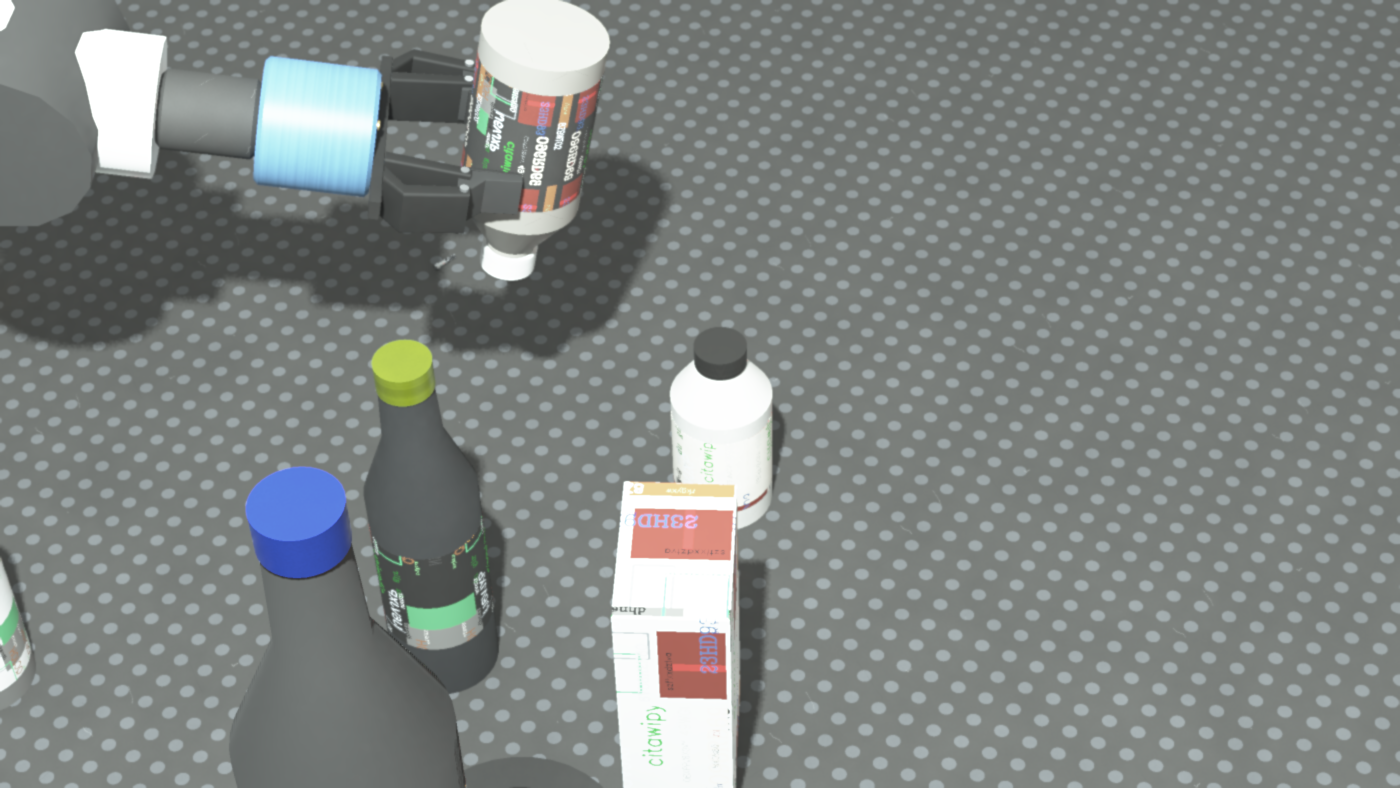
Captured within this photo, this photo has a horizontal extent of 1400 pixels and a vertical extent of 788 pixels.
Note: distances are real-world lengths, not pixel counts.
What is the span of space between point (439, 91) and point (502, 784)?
36.6 cm

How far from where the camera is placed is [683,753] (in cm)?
126.2

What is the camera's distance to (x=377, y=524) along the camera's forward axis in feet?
4.208

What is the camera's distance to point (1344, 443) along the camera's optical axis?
1.489 m

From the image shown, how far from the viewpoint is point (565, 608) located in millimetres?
1412

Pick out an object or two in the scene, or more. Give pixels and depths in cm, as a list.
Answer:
- bottle [533,120]: 124.9 cm

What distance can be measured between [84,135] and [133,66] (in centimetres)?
4.6

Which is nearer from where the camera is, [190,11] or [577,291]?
[577,291]

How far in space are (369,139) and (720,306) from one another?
380mm

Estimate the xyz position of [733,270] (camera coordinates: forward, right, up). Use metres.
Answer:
(1.607, 0.022, 0.080)

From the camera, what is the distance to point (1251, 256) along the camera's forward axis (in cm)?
160.6

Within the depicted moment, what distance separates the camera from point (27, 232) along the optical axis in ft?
5.403

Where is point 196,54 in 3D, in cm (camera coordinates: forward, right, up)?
(177.8, -36.2, 24.4)

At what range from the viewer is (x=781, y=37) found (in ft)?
5.832

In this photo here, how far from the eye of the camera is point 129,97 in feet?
4.056

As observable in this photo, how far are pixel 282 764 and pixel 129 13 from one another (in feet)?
3.695

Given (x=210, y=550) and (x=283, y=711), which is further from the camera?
(x=210, y=550)
